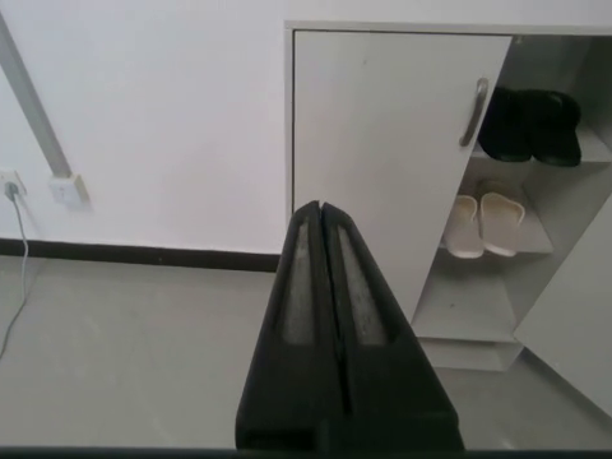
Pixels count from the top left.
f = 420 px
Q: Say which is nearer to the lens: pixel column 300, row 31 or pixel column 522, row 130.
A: pixel column 300, row 31
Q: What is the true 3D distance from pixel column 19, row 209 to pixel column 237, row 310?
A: about 64.6 cm
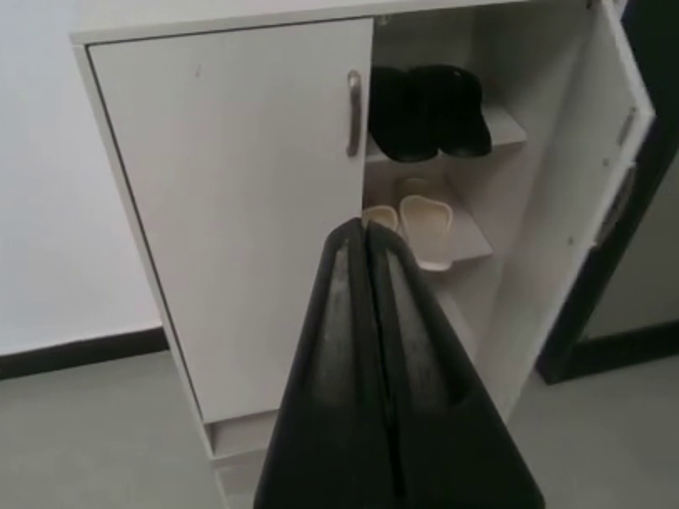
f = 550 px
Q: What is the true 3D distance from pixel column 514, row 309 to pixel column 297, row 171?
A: about 46.7 cm
